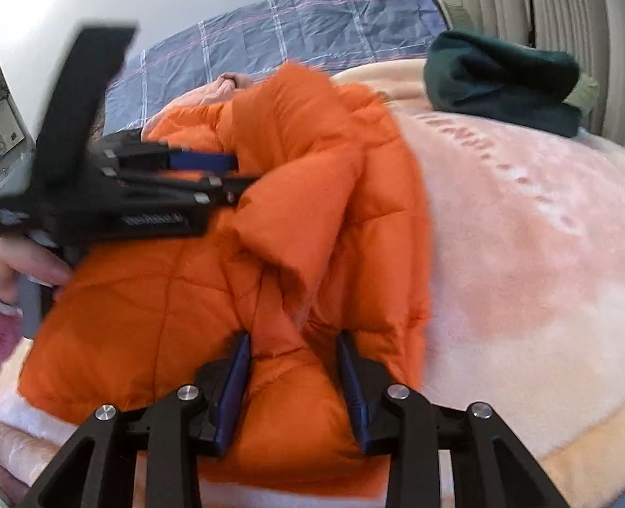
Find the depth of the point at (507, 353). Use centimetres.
The camera is 10.8 cm from the point at (507, 353).
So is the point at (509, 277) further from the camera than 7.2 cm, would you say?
Yes.
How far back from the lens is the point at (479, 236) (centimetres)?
Its depth is about 15.4 cm.
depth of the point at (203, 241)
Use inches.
That's 4.8 in.
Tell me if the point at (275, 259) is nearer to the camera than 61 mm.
No.
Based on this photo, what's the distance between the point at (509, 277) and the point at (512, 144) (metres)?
0.159 m
